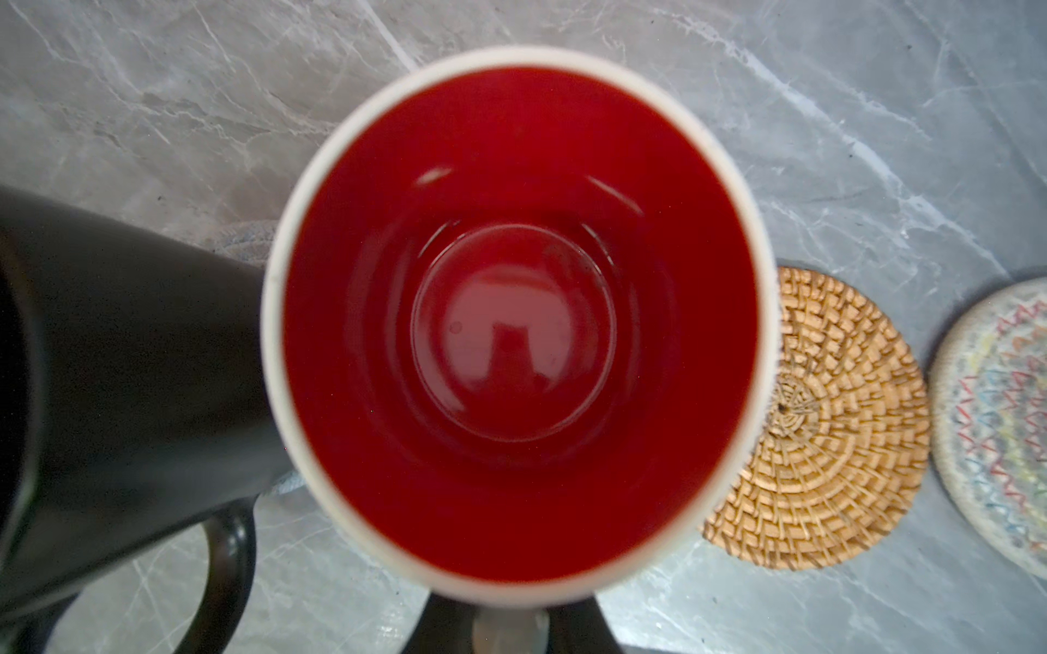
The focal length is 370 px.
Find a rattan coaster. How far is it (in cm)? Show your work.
Location: (826, 484)
Edges: (794, 569), (871, 302)
Span in the image = √((871 - 794)² + (569 - 302)²) = 278 px
Real span ≈ 10.0 cm
Distance = focal length · real span / span in the image = 370 · 10.0 / 278 = 13.3 cm
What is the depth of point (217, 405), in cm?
8.5
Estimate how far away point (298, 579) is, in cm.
15.1
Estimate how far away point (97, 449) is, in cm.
6.1
